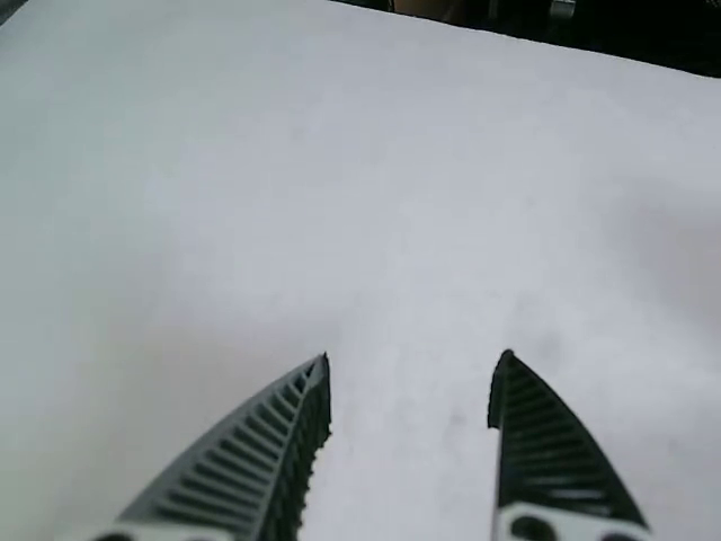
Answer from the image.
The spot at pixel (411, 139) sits 326 mm from the camera.
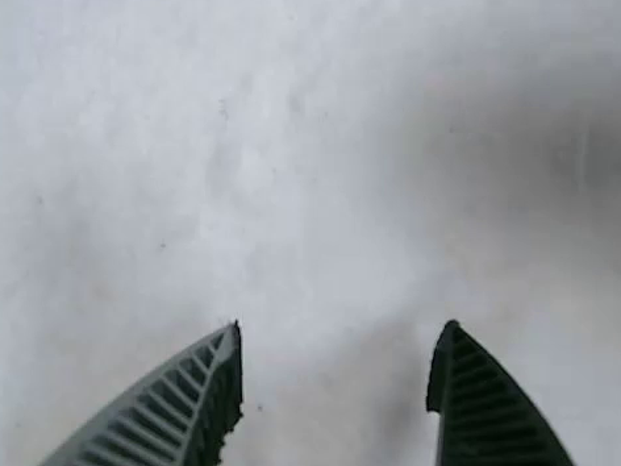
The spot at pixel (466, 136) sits 153 mm from the camera.
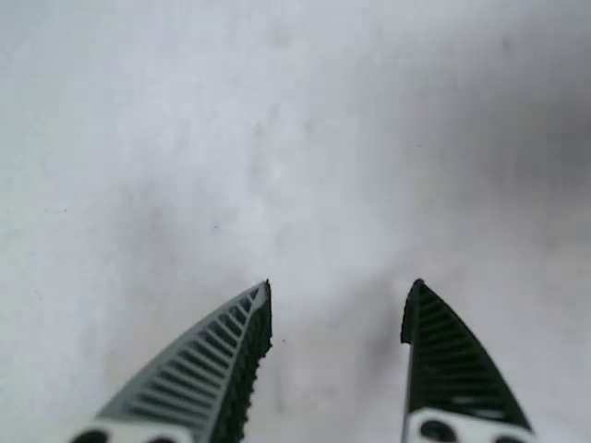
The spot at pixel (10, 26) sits 241 mm from the camera.
